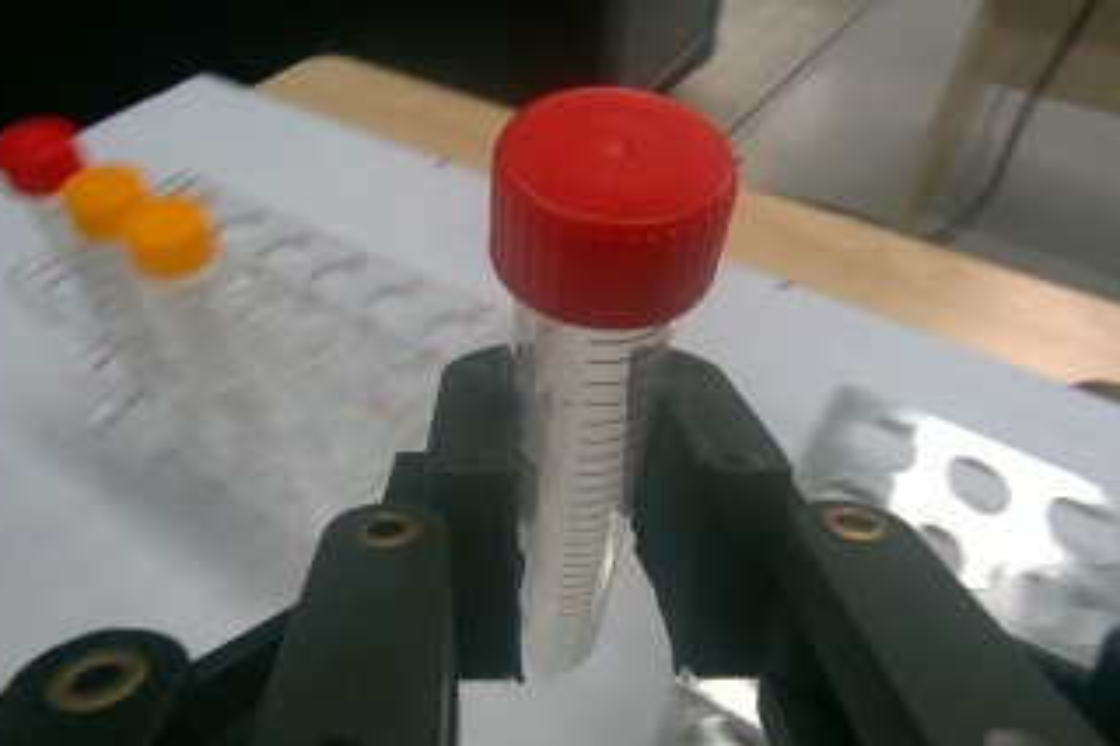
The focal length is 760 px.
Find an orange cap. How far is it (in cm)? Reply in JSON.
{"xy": [106, 190], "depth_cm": 19.1}
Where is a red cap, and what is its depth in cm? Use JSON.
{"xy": [610, 166], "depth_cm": 5.6}
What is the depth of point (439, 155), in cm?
47.3
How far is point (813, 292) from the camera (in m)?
0.35
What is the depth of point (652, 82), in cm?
168.9
